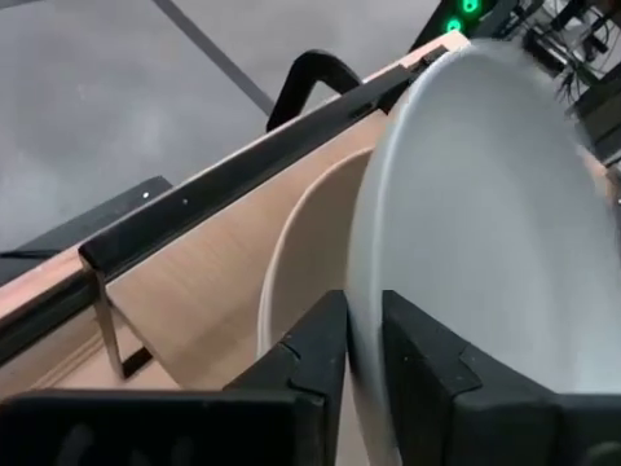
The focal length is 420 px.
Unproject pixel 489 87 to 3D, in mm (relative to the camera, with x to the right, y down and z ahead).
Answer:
(69, -56, 157)

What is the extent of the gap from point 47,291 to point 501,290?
256mm

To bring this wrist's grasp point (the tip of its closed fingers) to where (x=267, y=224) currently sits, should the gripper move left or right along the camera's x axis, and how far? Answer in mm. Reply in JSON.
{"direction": "left", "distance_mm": 33}

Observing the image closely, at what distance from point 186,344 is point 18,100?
56.97 inches

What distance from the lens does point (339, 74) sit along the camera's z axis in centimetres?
44.6

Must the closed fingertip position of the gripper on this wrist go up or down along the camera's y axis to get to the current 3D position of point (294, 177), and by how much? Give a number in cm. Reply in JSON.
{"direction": "up", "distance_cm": 4.4}

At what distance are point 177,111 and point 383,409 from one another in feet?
4.96

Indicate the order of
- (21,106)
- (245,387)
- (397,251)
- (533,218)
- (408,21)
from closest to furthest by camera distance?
(245,387)
(397,251)
(533,218)
(21,106)
(408,21)

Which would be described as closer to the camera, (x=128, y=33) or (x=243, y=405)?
(x=243, y=405)

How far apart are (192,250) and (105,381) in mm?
167

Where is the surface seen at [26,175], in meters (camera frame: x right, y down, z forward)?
(-0.771, -0.156, 1.165)

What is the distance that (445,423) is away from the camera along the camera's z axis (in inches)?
2.44

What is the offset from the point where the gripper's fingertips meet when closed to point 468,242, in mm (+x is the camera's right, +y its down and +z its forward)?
(48, -16, 55)

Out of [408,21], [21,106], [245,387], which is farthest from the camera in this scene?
[408,21]

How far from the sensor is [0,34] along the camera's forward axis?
53.02 inches

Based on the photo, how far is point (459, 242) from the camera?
16.0 cm

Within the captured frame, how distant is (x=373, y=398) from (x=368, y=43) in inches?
86.70

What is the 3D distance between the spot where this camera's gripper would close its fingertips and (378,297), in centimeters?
1.6

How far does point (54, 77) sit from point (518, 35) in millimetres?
2142

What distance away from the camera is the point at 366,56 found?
2.00 m

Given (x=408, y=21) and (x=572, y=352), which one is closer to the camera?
(x=572, y=352)

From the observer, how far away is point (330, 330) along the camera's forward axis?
0.259 ft

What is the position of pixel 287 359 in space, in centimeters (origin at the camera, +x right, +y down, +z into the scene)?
(-0.4, 2.0, 6.8)

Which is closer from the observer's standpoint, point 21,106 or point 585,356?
point 585,356

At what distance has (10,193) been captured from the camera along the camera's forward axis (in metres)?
1.13

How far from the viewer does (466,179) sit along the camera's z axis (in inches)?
6.43

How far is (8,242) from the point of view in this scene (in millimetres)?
1070
